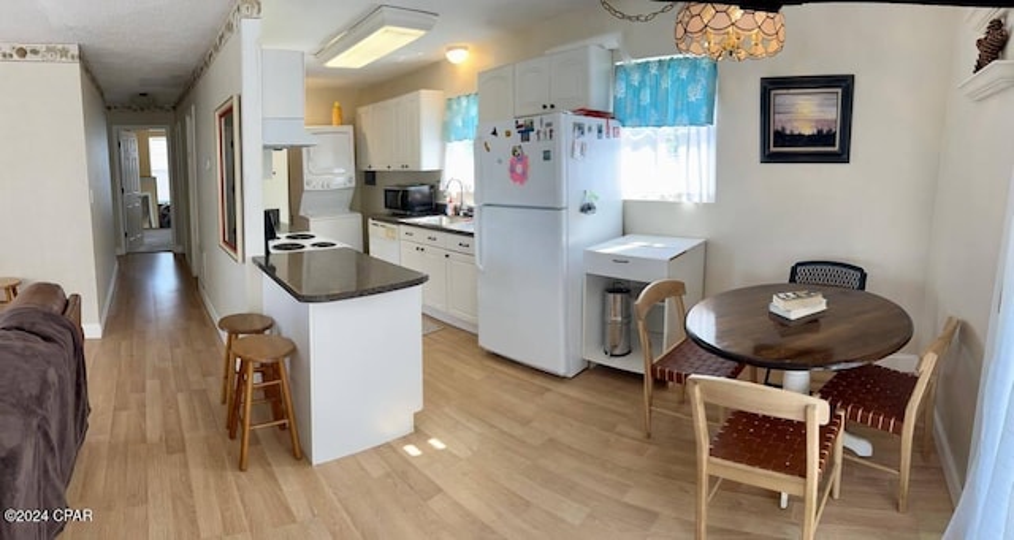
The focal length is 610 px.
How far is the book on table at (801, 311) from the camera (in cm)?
266.6
